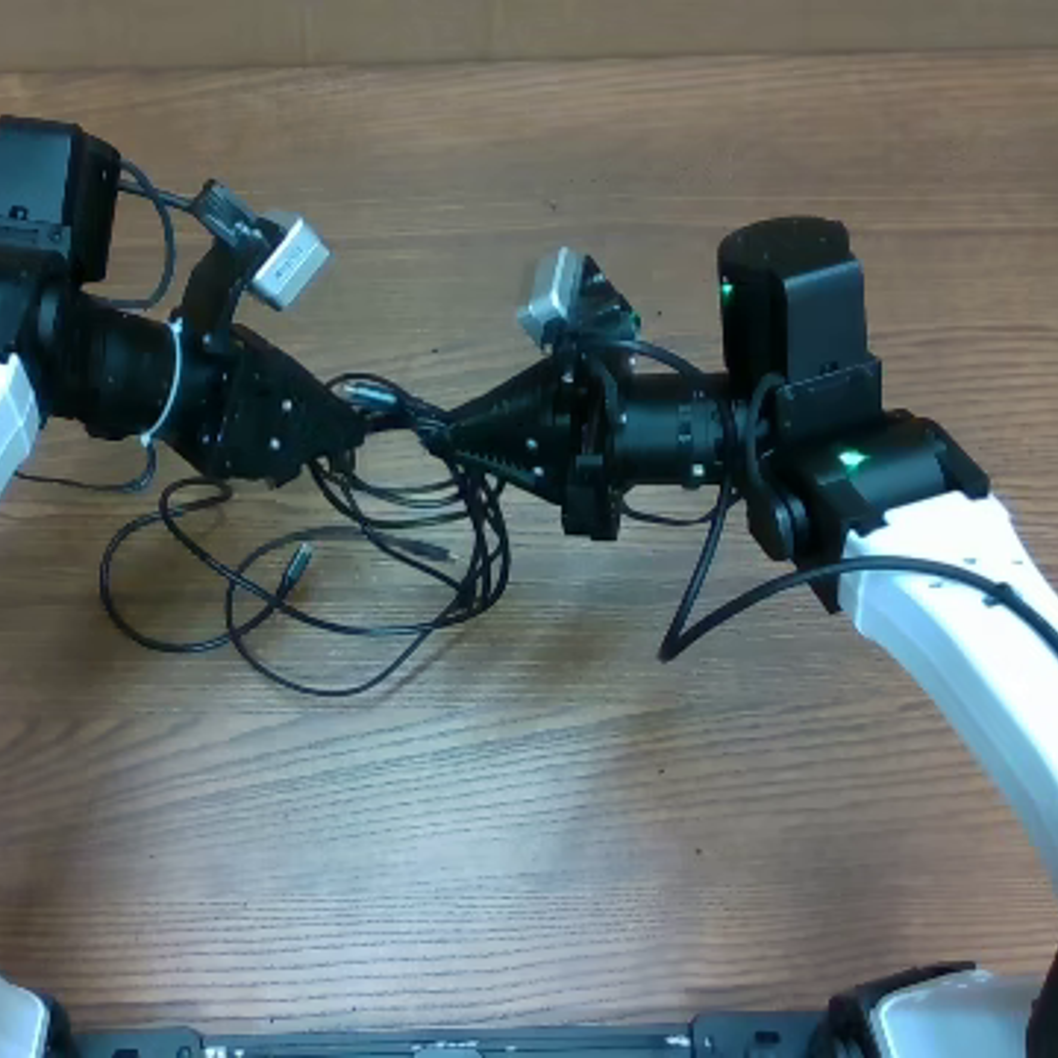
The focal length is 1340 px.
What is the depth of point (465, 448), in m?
0.71
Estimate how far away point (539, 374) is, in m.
0.69
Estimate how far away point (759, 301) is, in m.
0.60
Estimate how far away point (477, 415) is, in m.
0.70
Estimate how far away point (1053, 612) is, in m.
0.50
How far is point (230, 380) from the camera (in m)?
0.63
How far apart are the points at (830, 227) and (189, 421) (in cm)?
31.2
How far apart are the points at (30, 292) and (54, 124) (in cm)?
11.4
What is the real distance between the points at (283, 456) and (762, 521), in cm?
23.6
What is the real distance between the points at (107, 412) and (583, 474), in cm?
22.8
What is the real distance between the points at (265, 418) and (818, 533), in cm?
26.4
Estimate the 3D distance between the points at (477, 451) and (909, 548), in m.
0.24
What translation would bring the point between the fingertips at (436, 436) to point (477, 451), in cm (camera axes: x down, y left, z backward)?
0.8, -2.2, 0.6
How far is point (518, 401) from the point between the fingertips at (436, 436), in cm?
5.3
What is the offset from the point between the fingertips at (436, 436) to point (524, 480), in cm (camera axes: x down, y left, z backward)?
2.4, -4.6, 1.3
